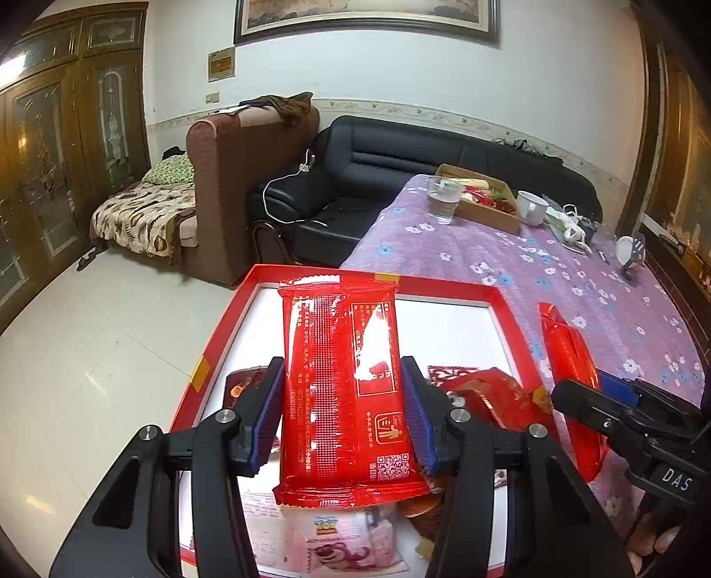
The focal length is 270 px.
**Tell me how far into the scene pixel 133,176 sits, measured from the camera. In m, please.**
Roughly 2.1 m

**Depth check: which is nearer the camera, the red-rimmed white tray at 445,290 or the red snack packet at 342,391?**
The red snack packet

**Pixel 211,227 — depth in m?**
Roughly 1.2 m

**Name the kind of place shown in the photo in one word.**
Home

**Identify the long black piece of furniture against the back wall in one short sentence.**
It is a black sofa.

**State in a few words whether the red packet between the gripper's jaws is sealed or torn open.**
Sealed

